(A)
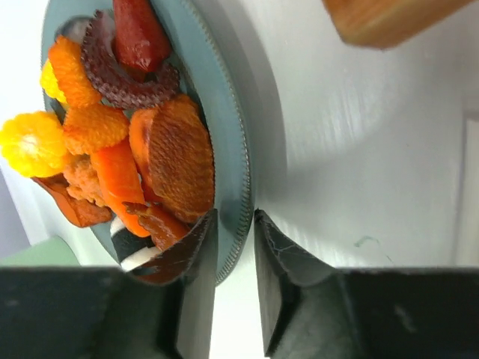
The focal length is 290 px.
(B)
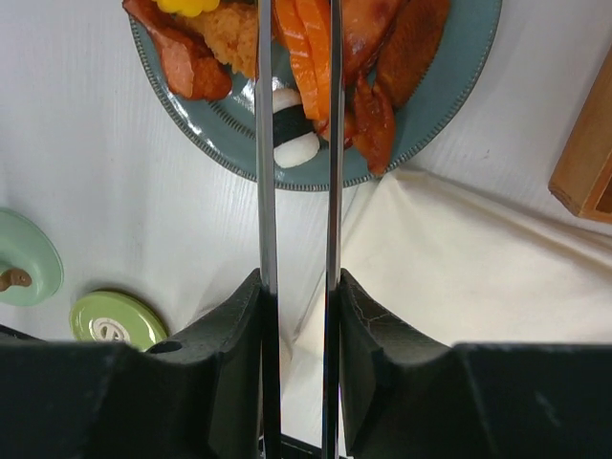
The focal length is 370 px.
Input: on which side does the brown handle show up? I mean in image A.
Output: right
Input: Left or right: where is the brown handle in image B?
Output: left
